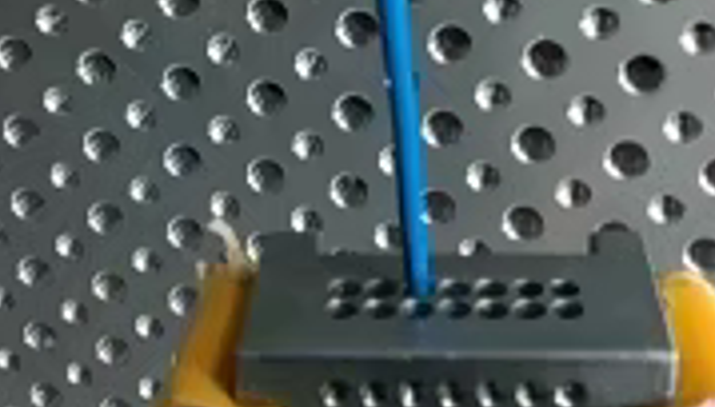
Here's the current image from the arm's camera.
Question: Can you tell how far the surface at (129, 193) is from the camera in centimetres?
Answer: Close to 29.1 cm.

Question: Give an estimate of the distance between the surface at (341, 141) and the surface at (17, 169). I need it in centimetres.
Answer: 8.3 cm

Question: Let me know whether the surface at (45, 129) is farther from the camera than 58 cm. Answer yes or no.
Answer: No

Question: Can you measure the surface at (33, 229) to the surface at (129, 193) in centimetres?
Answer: Close to 3.0 cm.

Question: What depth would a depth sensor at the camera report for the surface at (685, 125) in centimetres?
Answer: That's 24.8 cm.

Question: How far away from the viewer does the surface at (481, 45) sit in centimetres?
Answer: Close to 24.7 cm.

